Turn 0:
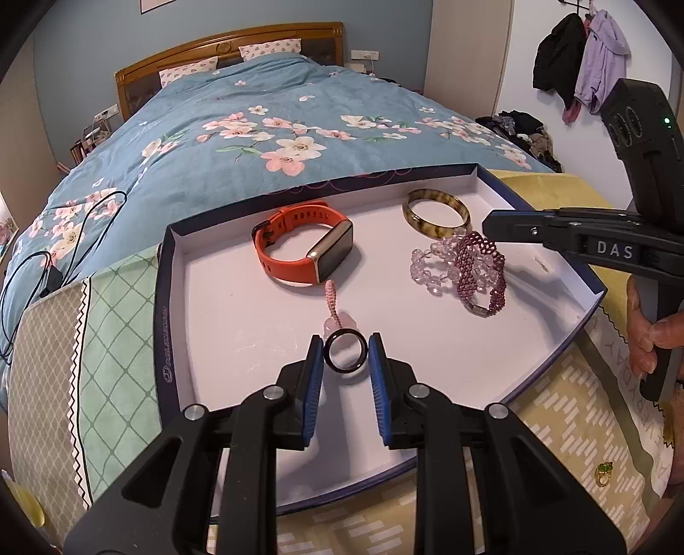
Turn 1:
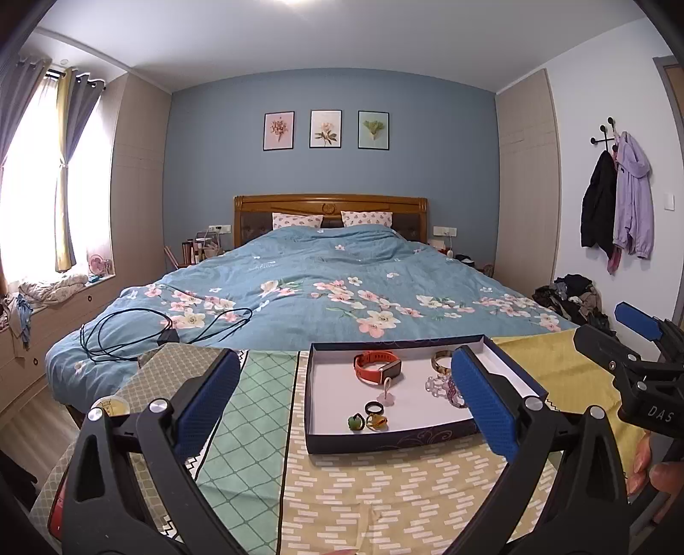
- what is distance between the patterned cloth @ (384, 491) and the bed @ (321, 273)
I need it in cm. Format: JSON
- {"estimate_cm": 90.8}
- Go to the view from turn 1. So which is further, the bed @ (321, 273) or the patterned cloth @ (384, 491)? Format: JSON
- {"estimate": "bed"}
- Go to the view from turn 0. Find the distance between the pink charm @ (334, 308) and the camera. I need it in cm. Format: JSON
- {"estimate_cm": 14.5}
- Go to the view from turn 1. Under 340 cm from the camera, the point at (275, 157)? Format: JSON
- {"estimate": true}
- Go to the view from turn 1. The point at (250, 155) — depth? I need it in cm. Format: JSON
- {"estimate_cm": 227.0}
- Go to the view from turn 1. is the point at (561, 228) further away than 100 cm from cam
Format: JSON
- {"estimate": true}
